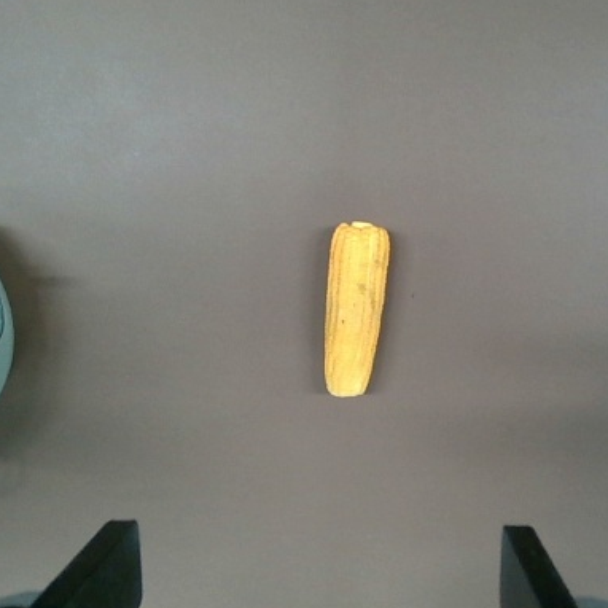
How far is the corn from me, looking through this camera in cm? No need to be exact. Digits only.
53

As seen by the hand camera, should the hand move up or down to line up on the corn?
up

